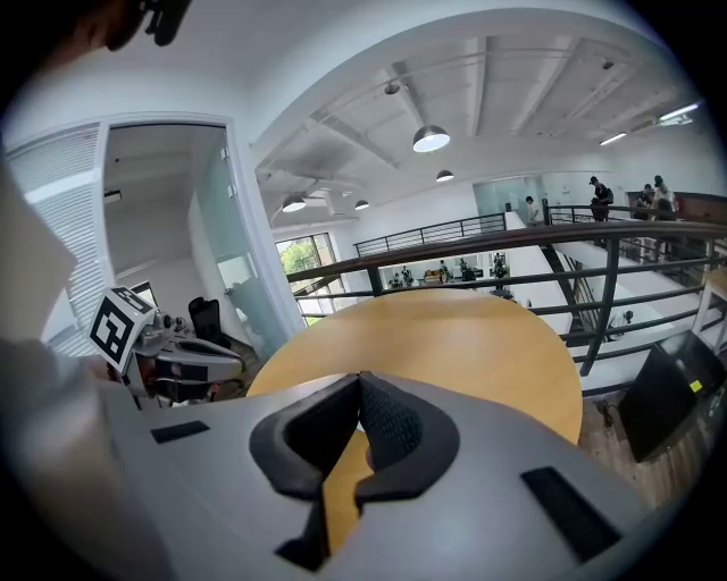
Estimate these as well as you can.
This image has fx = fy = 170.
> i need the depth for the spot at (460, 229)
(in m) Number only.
5.44
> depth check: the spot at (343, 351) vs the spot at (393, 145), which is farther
spot at (393, 145)
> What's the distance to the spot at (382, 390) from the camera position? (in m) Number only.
0.08
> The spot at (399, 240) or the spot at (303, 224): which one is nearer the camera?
spot at (303, 224)
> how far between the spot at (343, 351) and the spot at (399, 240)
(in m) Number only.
6.35
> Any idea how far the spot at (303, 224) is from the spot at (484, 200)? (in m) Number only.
6.12
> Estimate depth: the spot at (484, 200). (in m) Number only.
4.84
